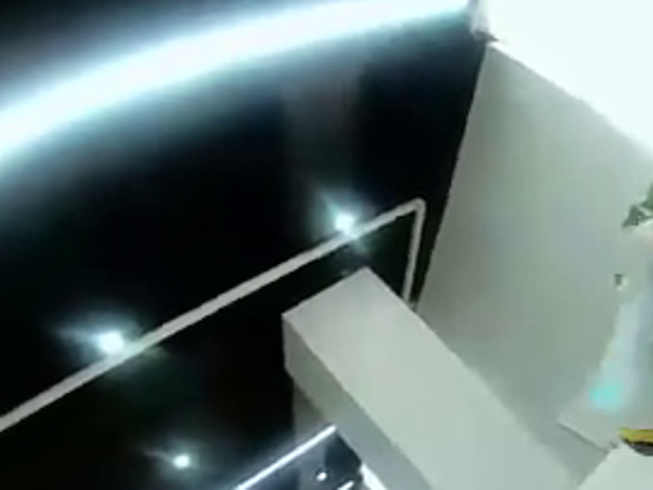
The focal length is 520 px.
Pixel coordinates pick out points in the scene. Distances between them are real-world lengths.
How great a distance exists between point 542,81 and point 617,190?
0.730 m

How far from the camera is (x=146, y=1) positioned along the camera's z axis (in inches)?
74.76

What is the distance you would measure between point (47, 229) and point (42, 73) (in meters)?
0.760

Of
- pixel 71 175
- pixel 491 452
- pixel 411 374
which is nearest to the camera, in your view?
pixel 71 175

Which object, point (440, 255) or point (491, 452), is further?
point (440, 255)

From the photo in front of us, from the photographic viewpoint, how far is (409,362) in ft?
9.908

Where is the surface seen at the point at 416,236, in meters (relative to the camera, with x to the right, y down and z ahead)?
(0.689, -0.071, 3.920)

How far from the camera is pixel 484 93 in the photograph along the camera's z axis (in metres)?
3.023

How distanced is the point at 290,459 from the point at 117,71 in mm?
3961

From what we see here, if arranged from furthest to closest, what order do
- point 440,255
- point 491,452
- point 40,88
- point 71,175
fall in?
point 440,255 > point 491,452 > point 71,175 > point 40,88

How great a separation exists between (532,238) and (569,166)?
2.019 ft

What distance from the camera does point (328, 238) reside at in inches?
126.99

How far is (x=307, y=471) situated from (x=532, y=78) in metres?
4.306

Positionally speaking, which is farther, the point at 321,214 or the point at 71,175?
the point at 321,214

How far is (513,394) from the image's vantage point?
12.516 ft

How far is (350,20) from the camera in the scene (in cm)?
233.2

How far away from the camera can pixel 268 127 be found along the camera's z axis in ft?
8.656

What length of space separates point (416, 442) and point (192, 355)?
1552 mm

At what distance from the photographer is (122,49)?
1963 millimetres

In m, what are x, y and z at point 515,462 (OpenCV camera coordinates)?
(1.050, 1.176, 2.513)

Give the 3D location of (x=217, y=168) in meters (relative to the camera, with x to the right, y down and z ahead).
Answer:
(-0.563, -0.402, 2.608)

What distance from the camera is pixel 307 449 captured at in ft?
15.379
